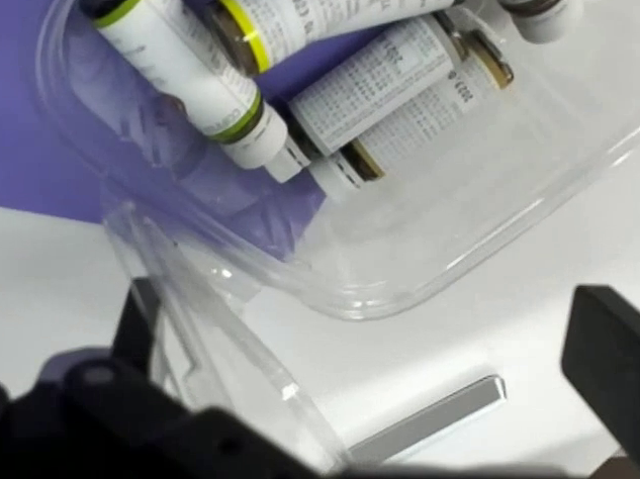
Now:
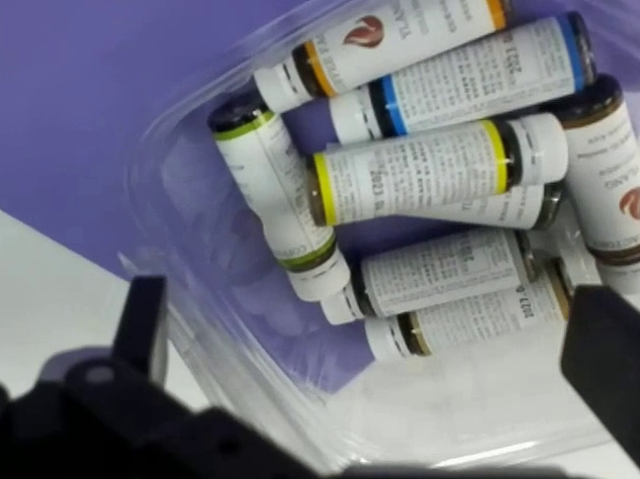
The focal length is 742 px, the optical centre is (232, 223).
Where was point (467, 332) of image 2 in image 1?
[414, 139]
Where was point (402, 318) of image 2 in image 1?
[347, 149]
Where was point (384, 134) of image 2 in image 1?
out of view
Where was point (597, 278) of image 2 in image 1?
[519, 38]
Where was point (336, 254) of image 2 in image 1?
[265, 107]
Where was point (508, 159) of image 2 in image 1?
out of view
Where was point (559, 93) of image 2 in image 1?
out of view
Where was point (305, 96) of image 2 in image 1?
out of view
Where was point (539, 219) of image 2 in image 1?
out of view
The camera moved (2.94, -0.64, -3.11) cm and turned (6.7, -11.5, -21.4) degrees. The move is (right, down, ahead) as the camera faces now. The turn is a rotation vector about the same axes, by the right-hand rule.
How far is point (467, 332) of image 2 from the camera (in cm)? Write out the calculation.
Same point in image 1: (414, 139)
Lens distortion: small
Without the rotation = (414, 139) rotated by (-6.7, 11.5, 21.4) degrees = (582, 328)
Disparity in x = 582 − 467 = 115 px
Pixels from centre = 582 − 232 = 350 px
Depth = (focal length × move right − pixels from centre × move ahead) ÷ disparity = (742 × 2.94 − 350 × (-3.11)) ÷ 115 = (2181.48 − (-1088.5)) ÷ 115 = 3269.98 ÷ 115 = 28.4 cm
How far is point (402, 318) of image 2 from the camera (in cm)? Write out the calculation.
Same point in image 1: (347, 149)
Lens distortion: small
Without the rotation = (347, 149) rotated by (-6.7, 11.5, 21.4) degrees = (507, 311)
Disparity in x = 507 − 402 = 105 px
Pixels from centre = 507 − 232 = 275 px
Depth = (focal length × move right − pixels from centre × move ahead) ÷ disparity = (742 × 2.94 − 275 × (-3.11)) ÷ 105 = (2181.48 − (-855.25)) ÷ 105 = 3036.73 ÷ 105 = 28.9 cm
